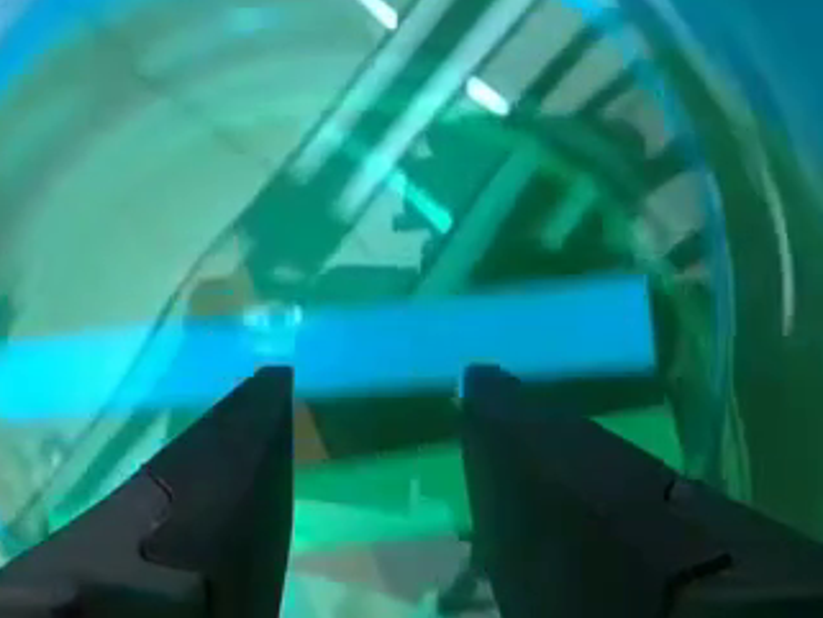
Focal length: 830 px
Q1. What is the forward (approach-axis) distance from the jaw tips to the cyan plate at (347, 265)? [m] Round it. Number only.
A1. 0.02

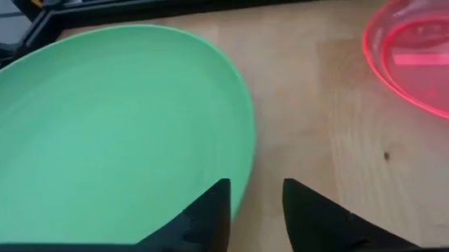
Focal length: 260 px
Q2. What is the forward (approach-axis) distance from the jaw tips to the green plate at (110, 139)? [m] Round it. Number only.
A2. 0.11

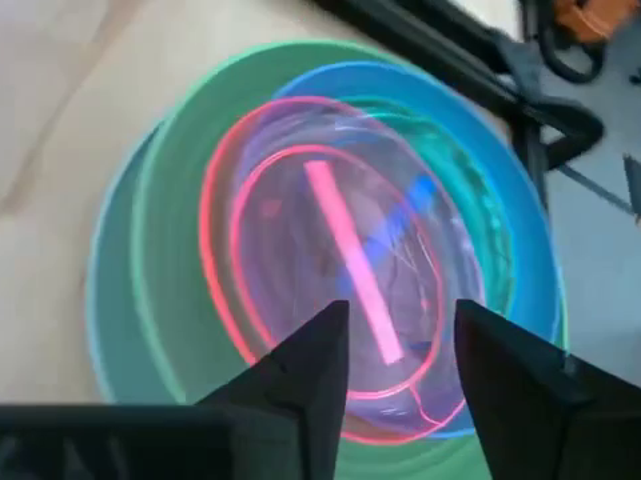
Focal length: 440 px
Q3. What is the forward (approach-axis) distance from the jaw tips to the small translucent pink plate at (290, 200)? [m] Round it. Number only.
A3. 0.08

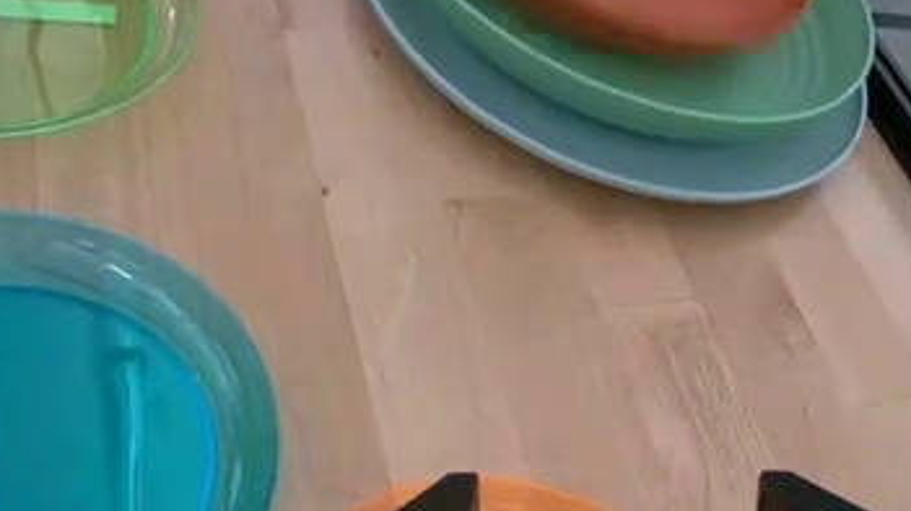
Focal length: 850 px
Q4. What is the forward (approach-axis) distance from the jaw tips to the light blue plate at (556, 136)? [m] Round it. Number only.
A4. 0.26

